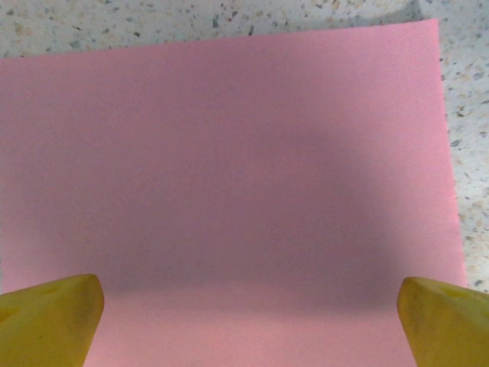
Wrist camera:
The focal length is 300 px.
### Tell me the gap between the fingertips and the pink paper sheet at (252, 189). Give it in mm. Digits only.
46

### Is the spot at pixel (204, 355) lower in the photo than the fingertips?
yes

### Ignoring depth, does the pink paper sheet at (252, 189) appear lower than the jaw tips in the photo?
no

